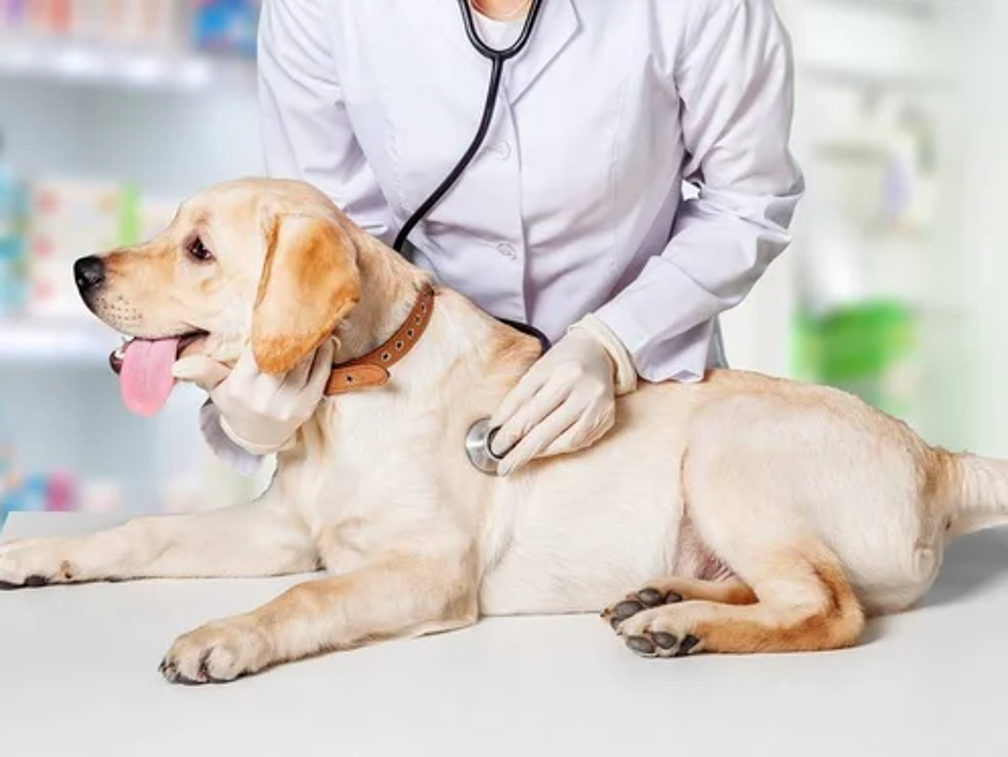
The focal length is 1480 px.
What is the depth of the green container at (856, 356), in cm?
337.7
